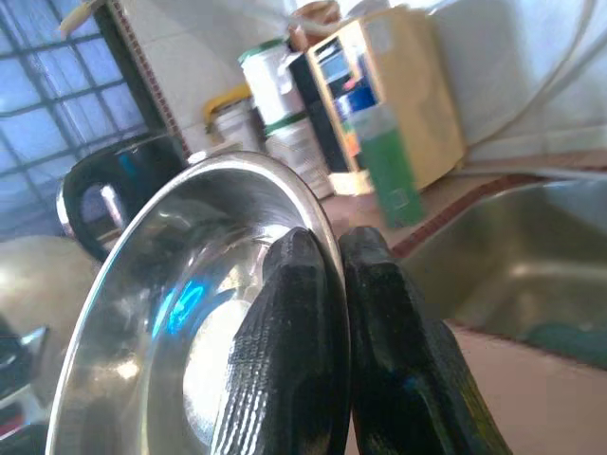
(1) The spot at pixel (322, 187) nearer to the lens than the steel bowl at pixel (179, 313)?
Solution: no
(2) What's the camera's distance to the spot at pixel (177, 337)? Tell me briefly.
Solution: Roughly 7.1 inches.
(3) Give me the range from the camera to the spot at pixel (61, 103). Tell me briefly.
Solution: Looks like 41.0 inches.
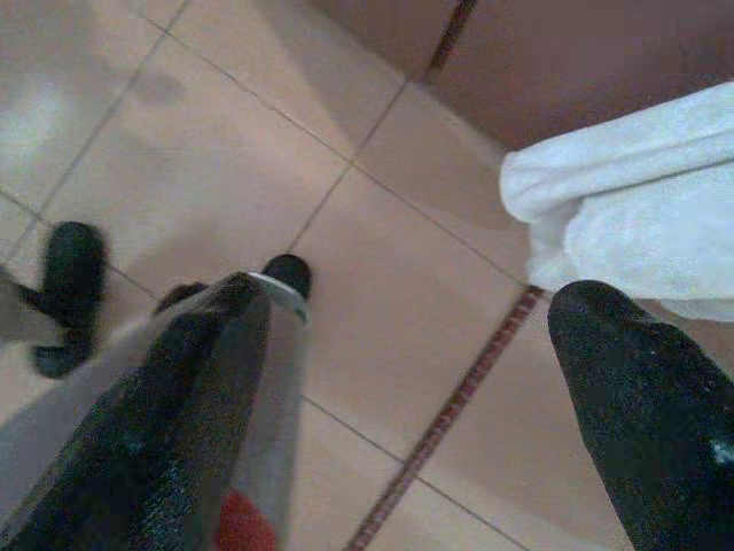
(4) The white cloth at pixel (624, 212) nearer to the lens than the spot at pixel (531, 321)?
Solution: yes
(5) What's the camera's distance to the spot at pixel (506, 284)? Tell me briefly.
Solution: Roughly 24.5 inches.
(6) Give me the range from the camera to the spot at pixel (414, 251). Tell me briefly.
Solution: Looks like 24.3 inches.
